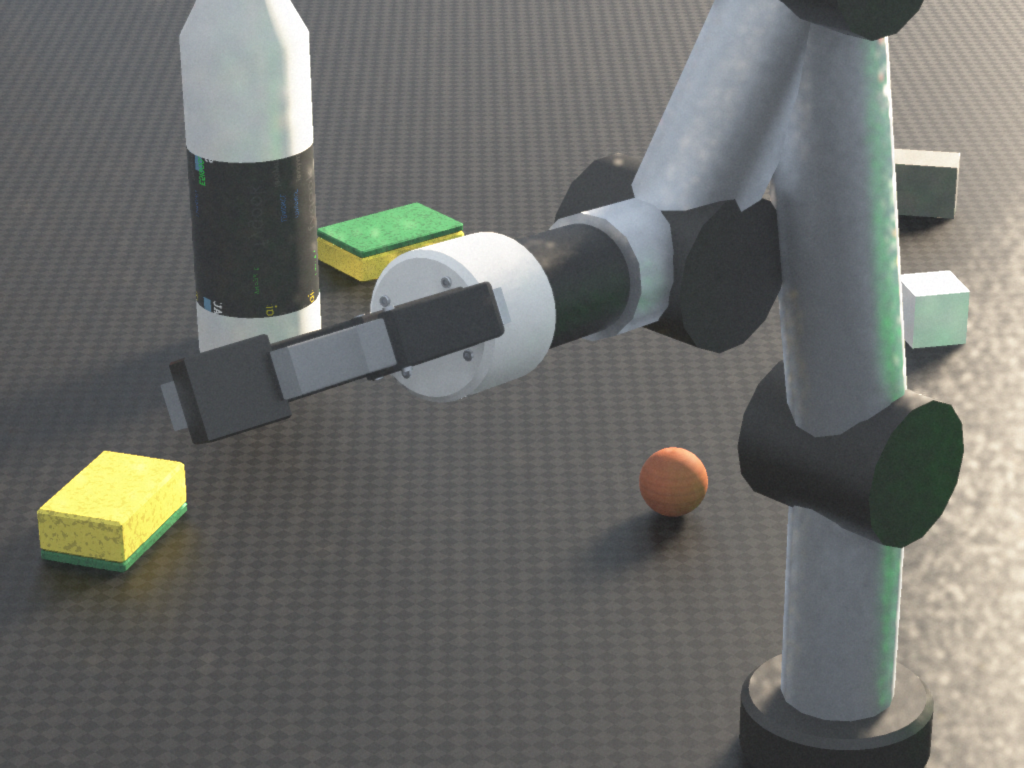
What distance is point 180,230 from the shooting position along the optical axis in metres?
2.012

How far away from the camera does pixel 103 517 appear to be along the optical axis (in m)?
1.478

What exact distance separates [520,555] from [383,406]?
235 mm

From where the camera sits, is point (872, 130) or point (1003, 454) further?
point (1003, 454)

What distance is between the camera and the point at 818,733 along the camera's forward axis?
49.40 inches

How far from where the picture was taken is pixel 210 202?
5.621 feet

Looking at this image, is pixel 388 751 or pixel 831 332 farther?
pixel 388 751

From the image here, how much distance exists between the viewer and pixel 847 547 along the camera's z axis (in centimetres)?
122.5

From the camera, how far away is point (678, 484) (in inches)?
59.95

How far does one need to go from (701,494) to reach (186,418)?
647 mm

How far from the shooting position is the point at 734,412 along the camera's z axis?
1687 mm

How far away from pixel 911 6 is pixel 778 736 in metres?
0.386

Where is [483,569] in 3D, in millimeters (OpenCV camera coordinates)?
(-17, 111, 1487)

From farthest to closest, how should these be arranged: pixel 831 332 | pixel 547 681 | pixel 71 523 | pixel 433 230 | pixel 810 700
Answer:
pixel 433 230 > pixel 71 523 > pixel 547 681 > pixel 810 700 > pixel 831 332

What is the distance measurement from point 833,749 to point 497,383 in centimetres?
32.7

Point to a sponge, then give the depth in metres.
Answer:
[112,511], 1.485 metres

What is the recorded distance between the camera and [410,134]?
2.229 meters

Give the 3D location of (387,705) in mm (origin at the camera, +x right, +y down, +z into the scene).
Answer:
(-68, 175, 1348)

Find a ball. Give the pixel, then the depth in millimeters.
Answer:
(673,482), 1523 millimeters
